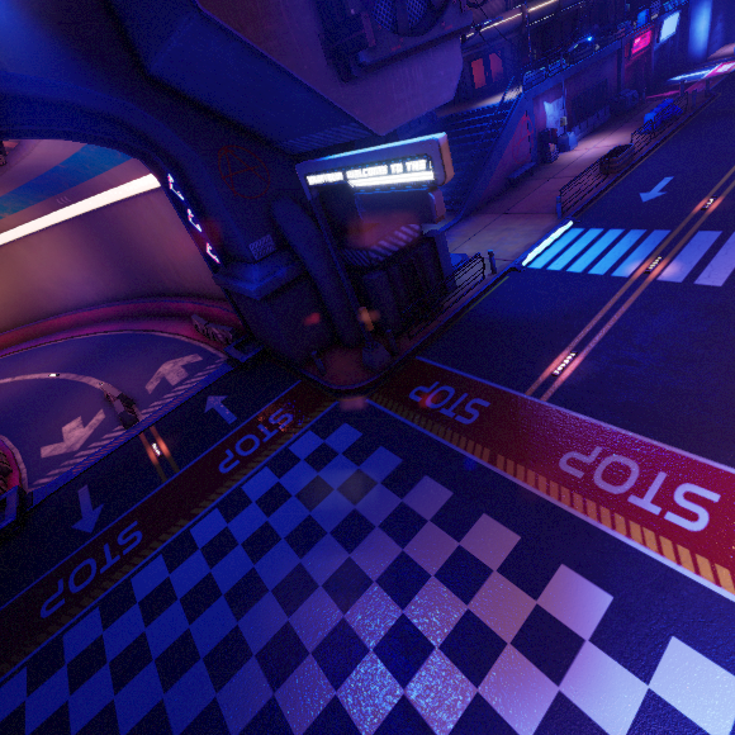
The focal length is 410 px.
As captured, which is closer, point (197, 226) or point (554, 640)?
point (554, 640)

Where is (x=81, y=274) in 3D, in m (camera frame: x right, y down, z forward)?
(-21.86, -7.16, 30.48)

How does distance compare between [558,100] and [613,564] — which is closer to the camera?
[613,564]

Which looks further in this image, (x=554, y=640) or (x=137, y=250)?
(x=137, y=250)

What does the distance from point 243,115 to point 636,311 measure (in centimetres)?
1380

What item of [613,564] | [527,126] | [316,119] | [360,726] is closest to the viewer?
[360,726]

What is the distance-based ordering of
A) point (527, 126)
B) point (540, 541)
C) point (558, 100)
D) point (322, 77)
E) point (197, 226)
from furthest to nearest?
point (558, 100)
point (527, 126)
point (197, 226)
point (322, 77)
point (540, 541)

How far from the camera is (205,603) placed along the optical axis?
9.97 metres

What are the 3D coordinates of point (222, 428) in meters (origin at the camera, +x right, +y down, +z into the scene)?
(-5.55, 2.32, 15.52)

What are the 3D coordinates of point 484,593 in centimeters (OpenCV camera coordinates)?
(230, 443, 818)

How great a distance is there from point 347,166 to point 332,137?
123 inches

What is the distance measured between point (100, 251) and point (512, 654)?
32.3 metres

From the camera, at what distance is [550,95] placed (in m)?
26.5

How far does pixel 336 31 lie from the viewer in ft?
29.4

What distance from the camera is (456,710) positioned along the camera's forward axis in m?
6.96

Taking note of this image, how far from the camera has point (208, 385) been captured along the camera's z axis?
1846 cm

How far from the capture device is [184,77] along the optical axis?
10.7 m

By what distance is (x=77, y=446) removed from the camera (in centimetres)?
1810

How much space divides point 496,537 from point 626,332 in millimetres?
7868

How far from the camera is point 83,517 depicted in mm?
14077

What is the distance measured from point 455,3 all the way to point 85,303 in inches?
1348

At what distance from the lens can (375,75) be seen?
1016 cm

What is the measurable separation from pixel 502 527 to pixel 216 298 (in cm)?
1999
